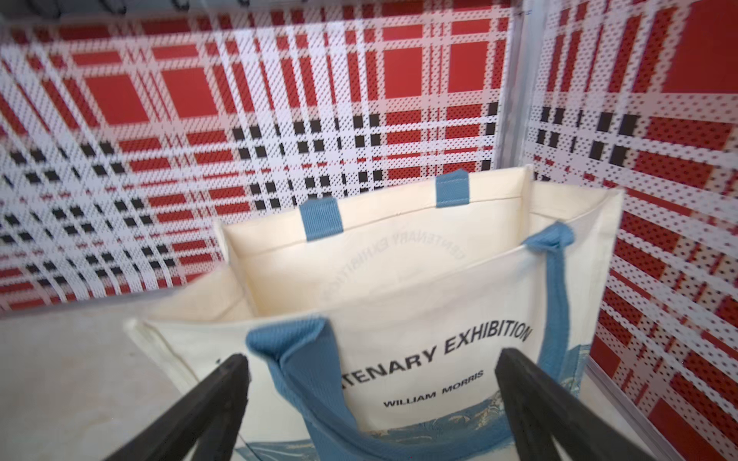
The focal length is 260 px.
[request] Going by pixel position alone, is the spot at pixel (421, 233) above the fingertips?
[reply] Yes.
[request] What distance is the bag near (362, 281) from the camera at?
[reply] 11.9 in.
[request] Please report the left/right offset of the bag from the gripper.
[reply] Left: 0.4 in.
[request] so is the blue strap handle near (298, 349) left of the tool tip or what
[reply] Yes.
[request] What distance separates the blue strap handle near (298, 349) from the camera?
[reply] 5.2 in.
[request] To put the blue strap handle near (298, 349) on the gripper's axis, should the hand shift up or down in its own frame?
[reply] Down.
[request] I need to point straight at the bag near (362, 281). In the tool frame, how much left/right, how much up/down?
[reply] Left: 0.4 in / down: 3.9 in.
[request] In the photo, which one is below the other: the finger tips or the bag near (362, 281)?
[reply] The finger tips.
